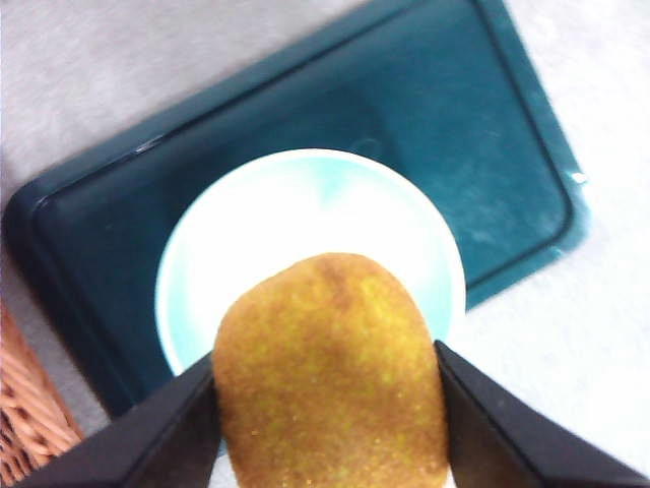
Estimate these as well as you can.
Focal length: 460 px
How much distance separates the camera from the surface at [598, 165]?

~10.0 inches

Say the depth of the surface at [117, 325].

~9.0 inches

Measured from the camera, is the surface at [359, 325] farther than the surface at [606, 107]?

no

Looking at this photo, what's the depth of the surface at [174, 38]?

~9.0 inches

